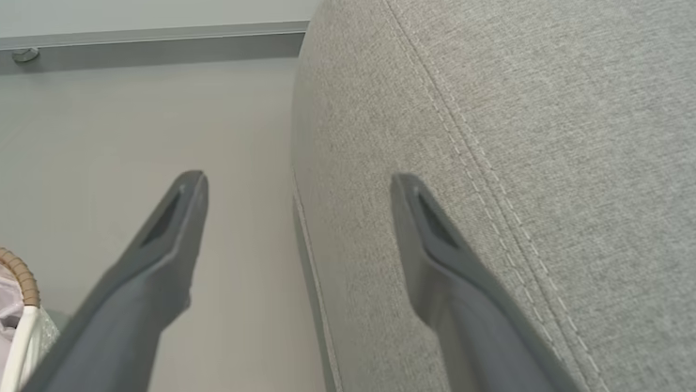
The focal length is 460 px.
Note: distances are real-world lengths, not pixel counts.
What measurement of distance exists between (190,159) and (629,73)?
1.602 feet

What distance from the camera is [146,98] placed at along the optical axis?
2.037ft

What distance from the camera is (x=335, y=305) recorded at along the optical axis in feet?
1.000

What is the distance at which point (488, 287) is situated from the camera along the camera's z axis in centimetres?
8.1

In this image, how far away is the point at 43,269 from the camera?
18.36 inches

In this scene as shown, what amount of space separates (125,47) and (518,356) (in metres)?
0.756

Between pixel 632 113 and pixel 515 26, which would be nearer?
pixel 632 113

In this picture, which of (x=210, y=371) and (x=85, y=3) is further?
(x=85, y=3)

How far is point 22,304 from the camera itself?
32.6 centimetres

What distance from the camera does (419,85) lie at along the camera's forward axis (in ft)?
0.757

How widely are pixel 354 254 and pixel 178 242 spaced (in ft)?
0.595

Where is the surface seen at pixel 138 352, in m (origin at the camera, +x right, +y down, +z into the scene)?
(-0.033, 0.025, 0.070)

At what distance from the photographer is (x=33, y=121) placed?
0.571m

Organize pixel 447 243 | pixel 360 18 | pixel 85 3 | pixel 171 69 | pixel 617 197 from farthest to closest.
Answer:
pixel 171 69, pixel 85 3, pixel 360 18, pixel 617 197, pixel 447 243

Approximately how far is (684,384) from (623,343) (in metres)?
0.017

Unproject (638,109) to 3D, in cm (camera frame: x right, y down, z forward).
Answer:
(11.4, -3.5, 19.5)

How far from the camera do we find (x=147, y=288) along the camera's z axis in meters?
0.075
